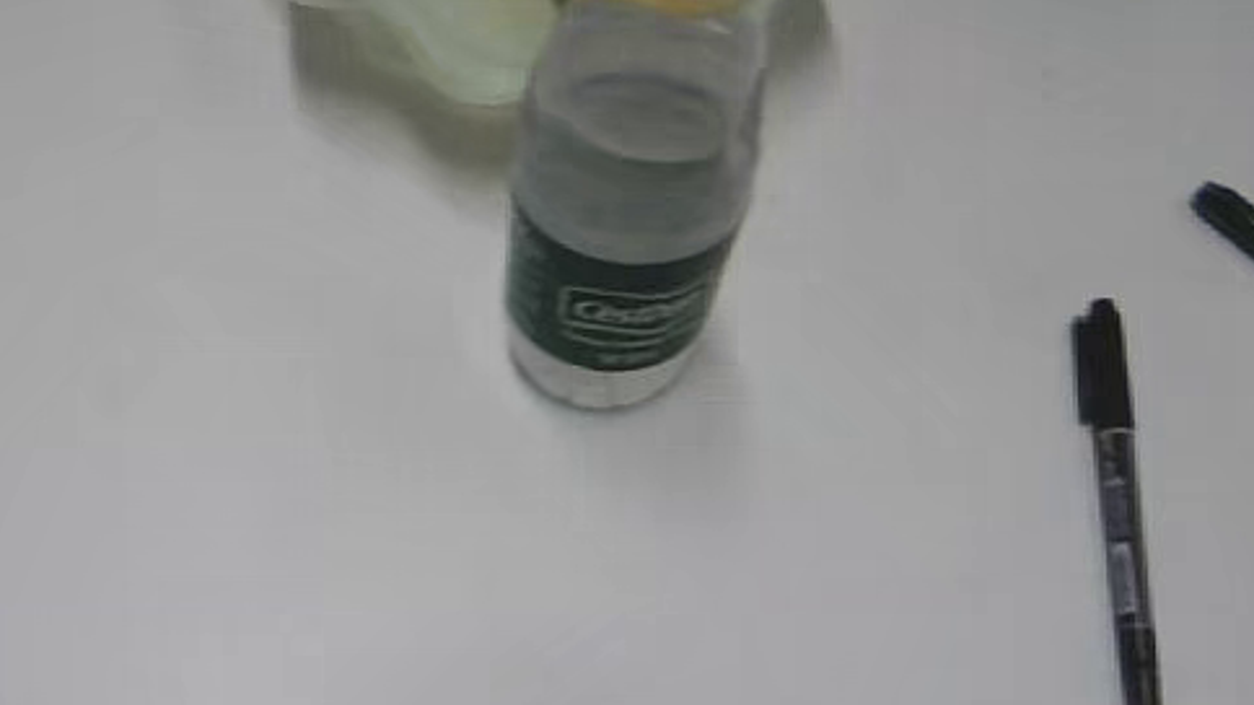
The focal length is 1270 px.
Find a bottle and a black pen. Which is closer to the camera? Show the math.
Bottle: pixel (641, 99), depth ~ 28.3 cm
Black pen: pixel (1102, 364), depth ~ 39.7 cm
Depths: 28.3 < 39.7
Closer: bottle
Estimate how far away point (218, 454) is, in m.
0.378
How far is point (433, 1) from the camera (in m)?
0.459
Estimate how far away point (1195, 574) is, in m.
0.375
